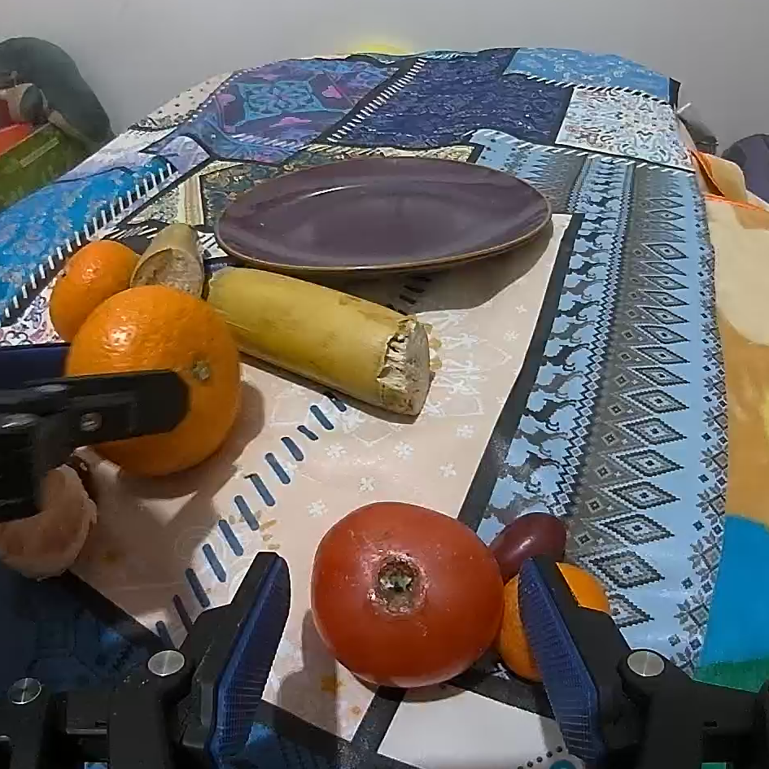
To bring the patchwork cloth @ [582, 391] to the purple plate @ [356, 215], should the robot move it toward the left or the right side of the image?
Left.
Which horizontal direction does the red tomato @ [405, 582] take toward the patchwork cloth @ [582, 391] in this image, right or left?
Right.
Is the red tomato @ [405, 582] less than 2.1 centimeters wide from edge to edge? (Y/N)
N.
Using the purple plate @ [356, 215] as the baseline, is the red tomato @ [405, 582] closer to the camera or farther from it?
Closer.
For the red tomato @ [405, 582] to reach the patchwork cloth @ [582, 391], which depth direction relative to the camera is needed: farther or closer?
Farther.
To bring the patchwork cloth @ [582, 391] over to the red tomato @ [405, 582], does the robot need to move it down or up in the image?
Down.
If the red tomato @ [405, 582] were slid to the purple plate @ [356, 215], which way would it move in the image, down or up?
Up.
